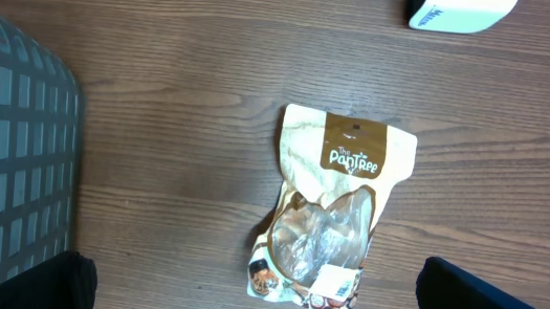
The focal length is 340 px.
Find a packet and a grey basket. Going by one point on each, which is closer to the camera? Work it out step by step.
Packet: pixel (347, 155), depth: about 35.3 cm
Grey basket: pixel (0, 100), depth: about 22.5 cm
Compare the depths: 22.5 < 35.3
Closer to the camera: grey basket
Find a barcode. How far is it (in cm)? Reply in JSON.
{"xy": [342, 292], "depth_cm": 37.3}
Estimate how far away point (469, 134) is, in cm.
40.0
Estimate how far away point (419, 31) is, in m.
0.395
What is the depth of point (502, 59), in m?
0.398
